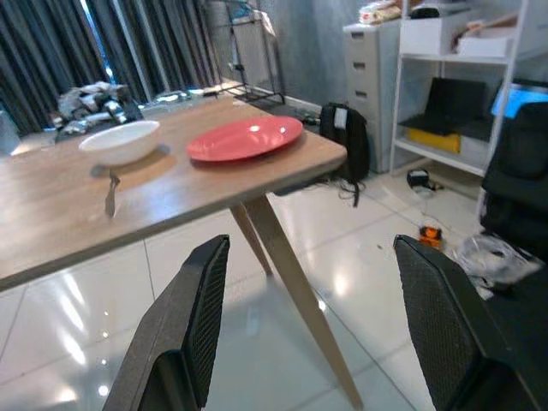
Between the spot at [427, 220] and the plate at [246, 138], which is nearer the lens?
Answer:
the plate at [246, 138]
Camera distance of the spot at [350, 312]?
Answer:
1059 mm
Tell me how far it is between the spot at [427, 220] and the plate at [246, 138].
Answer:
1050 mm
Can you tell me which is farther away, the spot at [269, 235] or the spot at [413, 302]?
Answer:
the spot at [269, 235]
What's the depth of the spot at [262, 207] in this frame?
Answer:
577 mm
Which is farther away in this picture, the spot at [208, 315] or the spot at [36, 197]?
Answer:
the spot at [36, 197]
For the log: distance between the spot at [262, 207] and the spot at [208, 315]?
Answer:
499 mm
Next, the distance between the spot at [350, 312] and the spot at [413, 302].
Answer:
1031 mm
